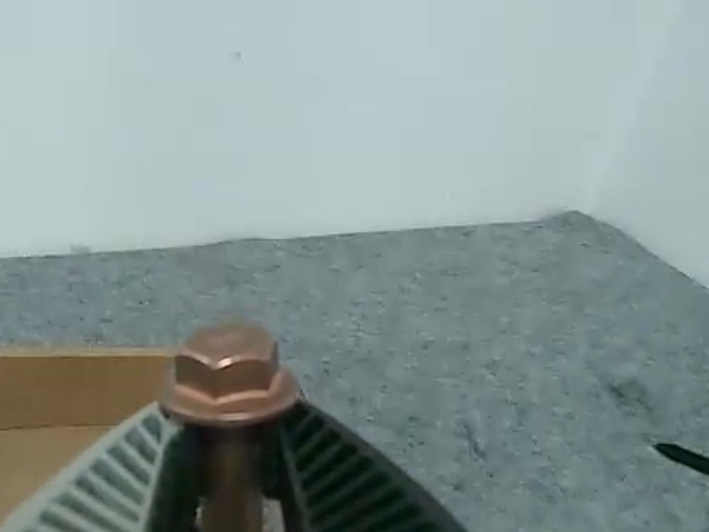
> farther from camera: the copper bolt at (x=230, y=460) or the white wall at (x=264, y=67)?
The white wall
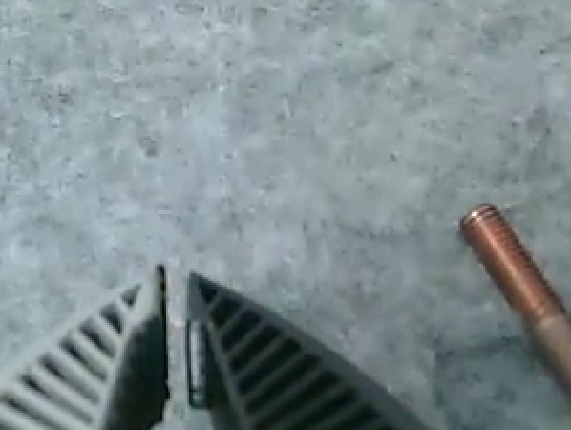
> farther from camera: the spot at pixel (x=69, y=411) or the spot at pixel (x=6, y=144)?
The spot at pixel (x=6, y=144)
